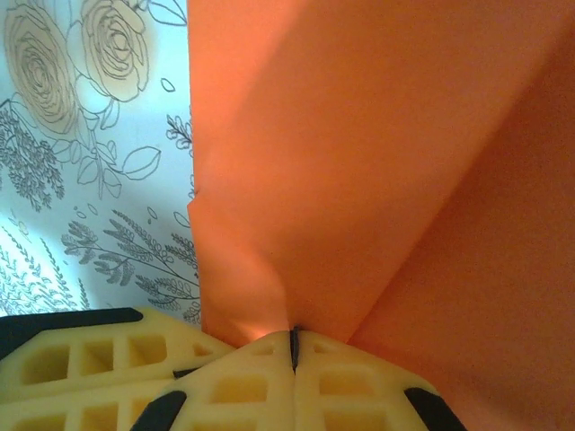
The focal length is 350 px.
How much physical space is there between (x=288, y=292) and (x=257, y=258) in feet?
0.04

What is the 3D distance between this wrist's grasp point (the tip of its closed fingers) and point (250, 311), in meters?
0.02

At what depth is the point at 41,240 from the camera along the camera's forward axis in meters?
0.16

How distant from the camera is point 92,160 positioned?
0.377 ft

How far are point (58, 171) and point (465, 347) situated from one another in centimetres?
14.2

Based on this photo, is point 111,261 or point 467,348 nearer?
point 467,348

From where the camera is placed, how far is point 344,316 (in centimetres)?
8.1

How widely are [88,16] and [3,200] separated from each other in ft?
0.41

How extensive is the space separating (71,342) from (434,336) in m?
0.09

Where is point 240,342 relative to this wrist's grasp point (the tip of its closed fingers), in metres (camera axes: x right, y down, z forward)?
(-0.016, 0.003, 0.013)

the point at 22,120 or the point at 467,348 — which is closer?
the point at 467,348

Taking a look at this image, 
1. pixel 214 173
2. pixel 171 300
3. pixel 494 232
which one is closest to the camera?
pixel 494 232

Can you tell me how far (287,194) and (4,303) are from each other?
25.9 cm

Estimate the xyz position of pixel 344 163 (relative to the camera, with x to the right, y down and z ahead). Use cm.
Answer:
(1.0, -1.0, 6.8)

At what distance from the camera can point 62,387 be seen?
3.23 inches

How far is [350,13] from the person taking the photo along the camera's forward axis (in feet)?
0.19

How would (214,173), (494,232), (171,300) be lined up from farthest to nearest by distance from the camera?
(171,300)
(214,173)
(494,232)

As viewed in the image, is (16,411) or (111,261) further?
(111,261)

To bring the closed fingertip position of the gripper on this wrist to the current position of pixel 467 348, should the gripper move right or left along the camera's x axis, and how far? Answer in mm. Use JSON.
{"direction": "right", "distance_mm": 33}

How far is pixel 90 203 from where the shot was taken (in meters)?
0.13

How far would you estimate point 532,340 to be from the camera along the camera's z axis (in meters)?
0.06

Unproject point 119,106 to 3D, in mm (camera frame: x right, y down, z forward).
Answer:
(-48, -30, 97)

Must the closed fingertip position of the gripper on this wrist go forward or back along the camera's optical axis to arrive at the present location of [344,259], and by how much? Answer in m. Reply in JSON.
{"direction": "back", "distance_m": 0.018}

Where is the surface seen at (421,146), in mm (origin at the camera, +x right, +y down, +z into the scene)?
(22, -11, 59)

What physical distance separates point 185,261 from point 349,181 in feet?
0.21

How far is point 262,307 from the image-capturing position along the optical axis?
0.314ft

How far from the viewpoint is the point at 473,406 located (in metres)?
0.07
